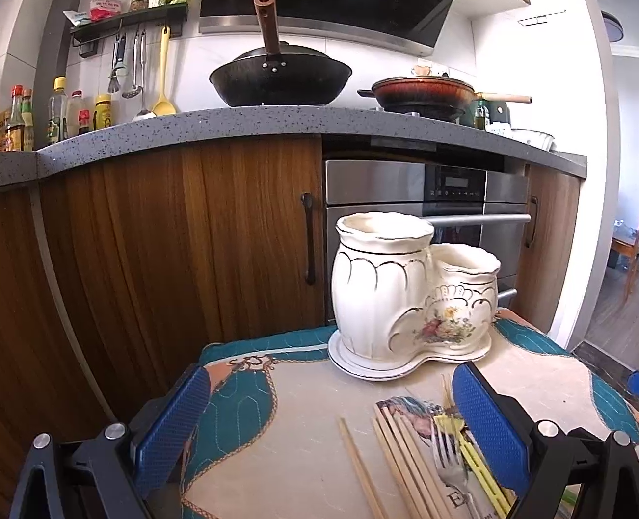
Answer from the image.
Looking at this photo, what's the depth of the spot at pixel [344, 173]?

The spot at pixel [344, 173] has a depth from the camera of 48.3 cm.

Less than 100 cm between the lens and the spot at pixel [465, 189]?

Yes

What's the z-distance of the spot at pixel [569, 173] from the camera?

From the lens, the spot at pixel [569, 173] is about 73.1 cm away.

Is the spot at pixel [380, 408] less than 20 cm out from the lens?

No

